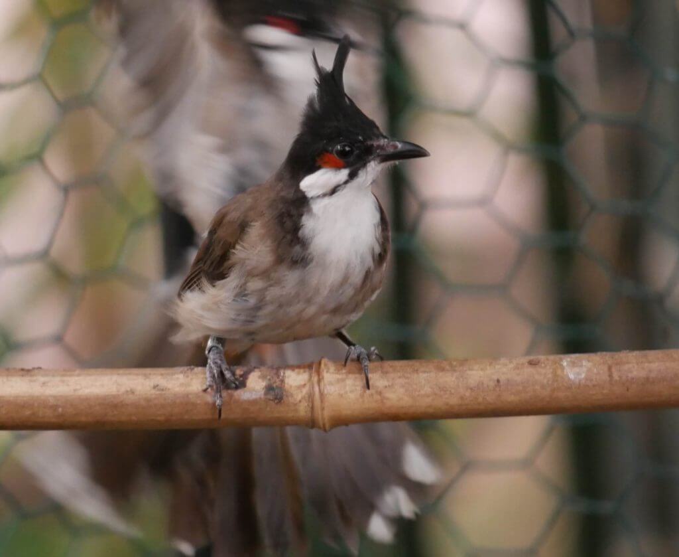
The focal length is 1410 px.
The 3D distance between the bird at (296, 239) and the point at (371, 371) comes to 0.056 m.
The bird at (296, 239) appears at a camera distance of 0.427 m.
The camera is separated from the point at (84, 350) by 0.578 m.
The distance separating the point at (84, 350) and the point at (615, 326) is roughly 0.215 m.
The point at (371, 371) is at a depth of 0.391 m.
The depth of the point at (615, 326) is 0.553 m.
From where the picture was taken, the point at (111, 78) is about 0.558 m away.
